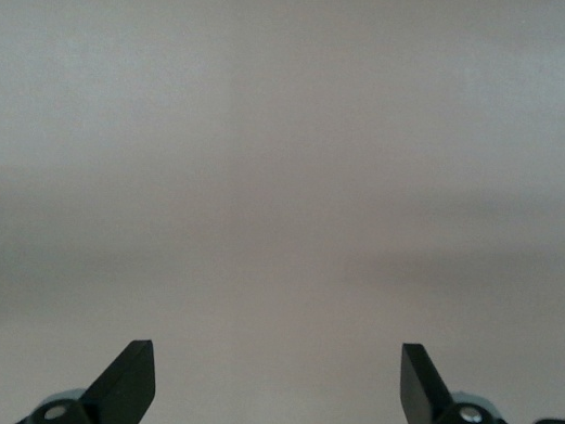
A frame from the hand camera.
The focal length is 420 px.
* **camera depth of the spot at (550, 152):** 0.506 metres
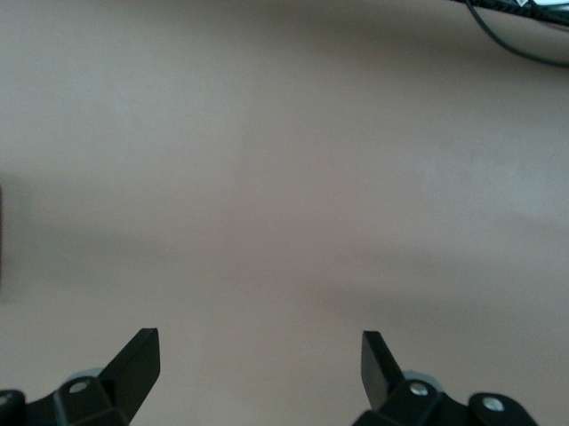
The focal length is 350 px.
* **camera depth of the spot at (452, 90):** 0.508 metres
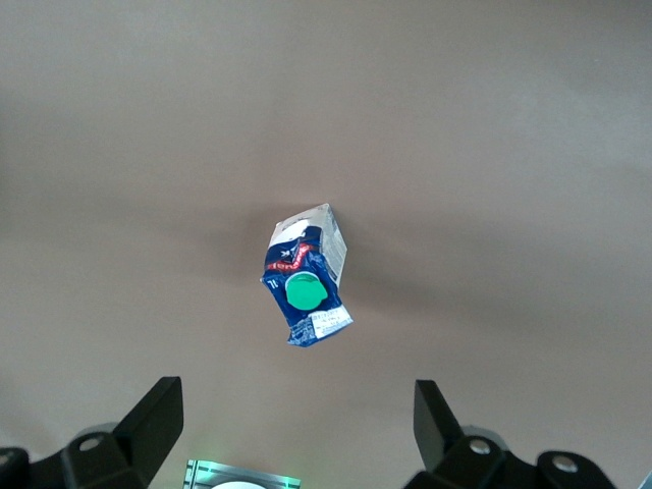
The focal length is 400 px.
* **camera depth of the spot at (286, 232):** 0.430 metres
